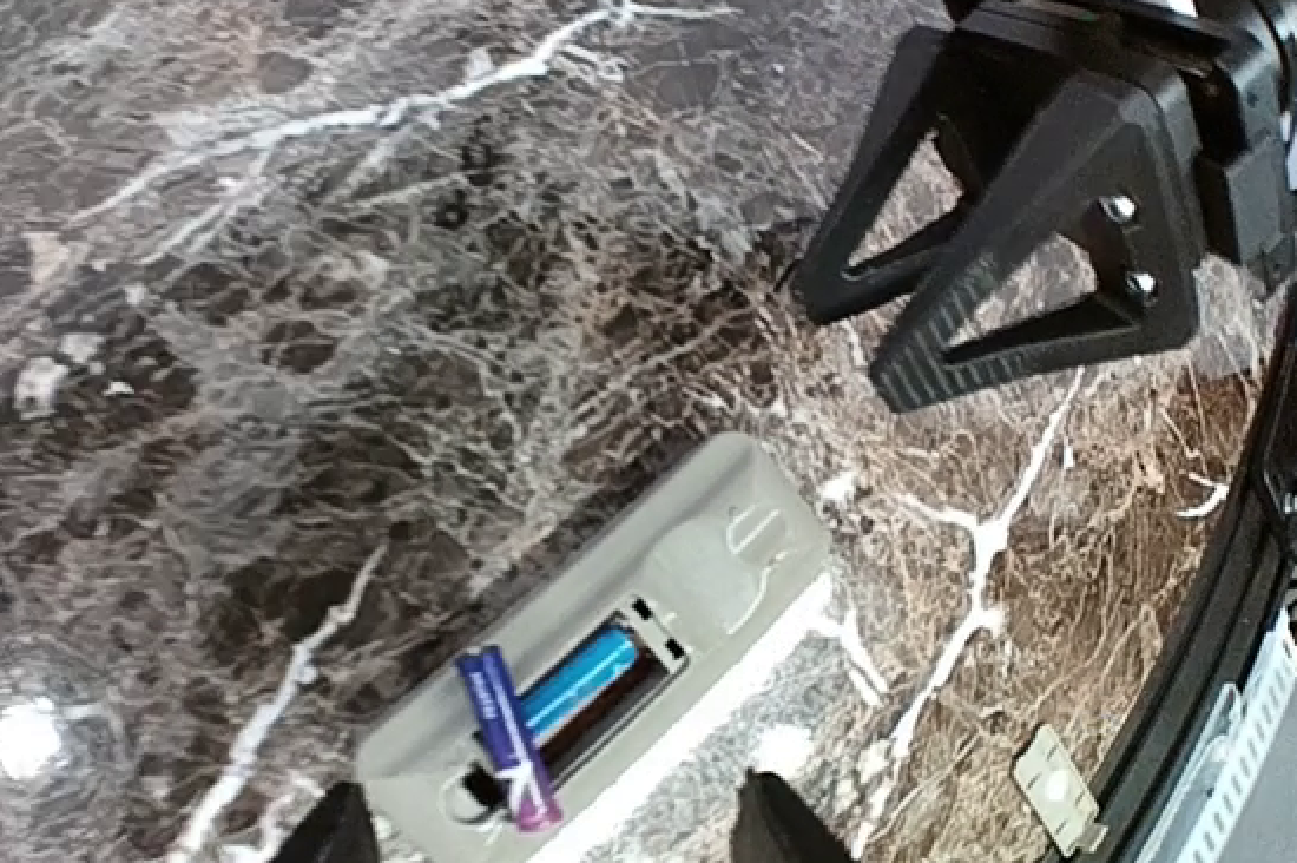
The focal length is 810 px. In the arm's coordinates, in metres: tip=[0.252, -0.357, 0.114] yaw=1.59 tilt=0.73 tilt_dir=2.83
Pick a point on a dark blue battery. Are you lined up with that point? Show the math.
Dark blue battery: pixel (519, 767)
Going straight down, the gripper lands at: (454, 724)
Gap right in the image ≈ 0.013 m
Gap up in the image ≈ -0.008 m
Image right, in the arm's axes = (cos(yaw), sin(yaw)) = (cos(1.59), sin(1.59)) = (-0.019, 1.000)
Image up, in the arm's axes = (-sin(yaw), cos(yaw)) = (-1.000, -0.019)
Move = gap right × image right + gap up × image up = 0.013 × (-0.019, 1.000) + (-0.008) × (-1.000, -0.019) = (0.008, 0.013) m
New position = tip + move = (0.252, -0.357) + (0.008, 0.013) = (0.260, -0.344) m
Distance to move = √(0.008² + 0.013²) = 0.015 m
Lined up (within 0.02 m)? 0.015 < 0.02, so yes
